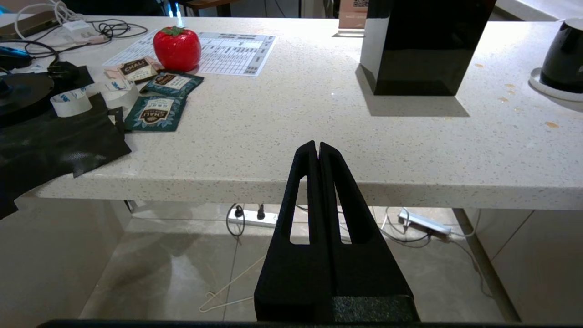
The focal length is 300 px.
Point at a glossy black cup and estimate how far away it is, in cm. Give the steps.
Pixel: (561, 75)
Endpoints: (561, 25), (561, 89)
Size in the image = 89 - 25 = 64 px
Real size: about 9.5 cm
Depth = focal length * real size / size in the image = 300 * 9.5 / 64 = 44.5 cm
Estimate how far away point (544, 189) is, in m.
0.319
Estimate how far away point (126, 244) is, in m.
1.308
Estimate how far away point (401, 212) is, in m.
1.417
